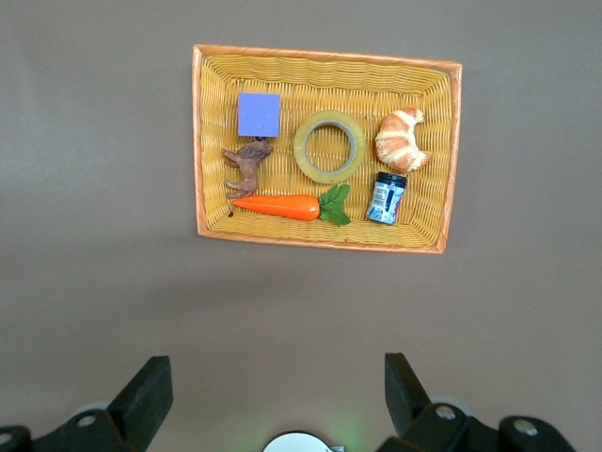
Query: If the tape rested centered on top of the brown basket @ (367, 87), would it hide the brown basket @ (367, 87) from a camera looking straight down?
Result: No
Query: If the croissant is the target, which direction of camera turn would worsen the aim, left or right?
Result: Left
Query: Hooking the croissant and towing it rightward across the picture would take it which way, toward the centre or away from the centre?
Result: Away from the centre
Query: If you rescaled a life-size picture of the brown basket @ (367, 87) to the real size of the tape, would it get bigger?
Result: No
